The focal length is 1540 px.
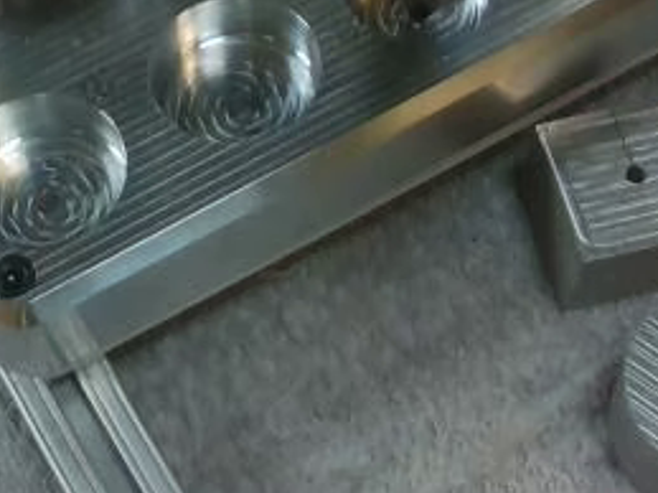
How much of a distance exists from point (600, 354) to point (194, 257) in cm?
10.4

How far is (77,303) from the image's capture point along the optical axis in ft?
1.08

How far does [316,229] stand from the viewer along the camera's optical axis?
14.15 inches

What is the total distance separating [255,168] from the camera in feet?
1.10

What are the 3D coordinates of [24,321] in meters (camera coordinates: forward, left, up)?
(0.325, 0.065, -0.016)

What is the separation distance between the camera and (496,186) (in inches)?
15.54

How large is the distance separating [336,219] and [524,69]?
5.5cm

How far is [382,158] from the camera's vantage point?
1.151 ft

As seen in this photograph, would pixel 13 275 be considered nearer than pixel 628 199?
Yes

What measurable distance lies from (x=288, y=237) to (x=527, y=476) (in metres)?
0.08

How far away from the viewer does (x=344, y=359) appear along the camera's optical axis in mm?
375

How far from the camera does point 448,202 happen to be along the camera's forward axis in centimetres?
39.3

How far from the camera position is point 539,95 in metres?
0.37

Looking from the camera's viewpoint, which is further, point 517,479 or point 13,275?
point 517,479

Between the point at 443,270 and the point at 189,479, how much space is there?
3.23 inches

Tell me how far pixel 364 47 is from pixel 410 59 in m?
0.01

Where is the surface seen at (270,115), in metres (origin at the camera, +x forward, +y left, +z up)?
(0.343, 0.013, 0.029)

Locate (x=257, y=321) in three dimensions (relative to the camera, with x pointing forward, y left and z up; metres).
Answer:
(0.379, 0.017, -0.018)

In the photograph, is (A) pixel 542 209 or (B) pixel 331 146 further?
(A) pixel 542 209

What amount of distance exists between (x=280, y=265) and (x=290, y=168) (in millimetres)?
54

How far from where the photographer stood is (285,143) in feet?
1.11
